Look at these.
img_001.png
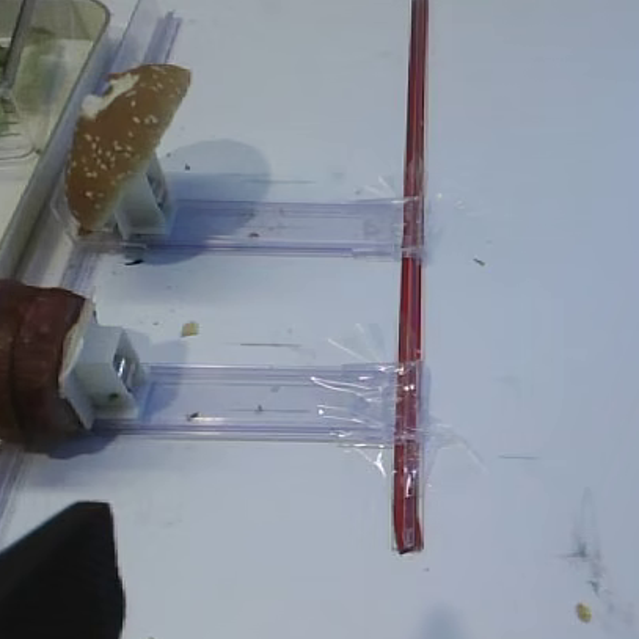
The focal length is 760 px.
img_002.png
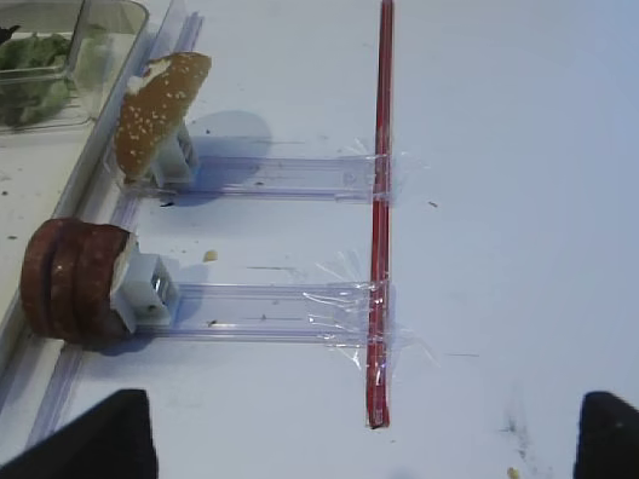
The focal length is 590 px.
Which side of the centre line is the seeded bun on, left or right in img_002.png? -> left
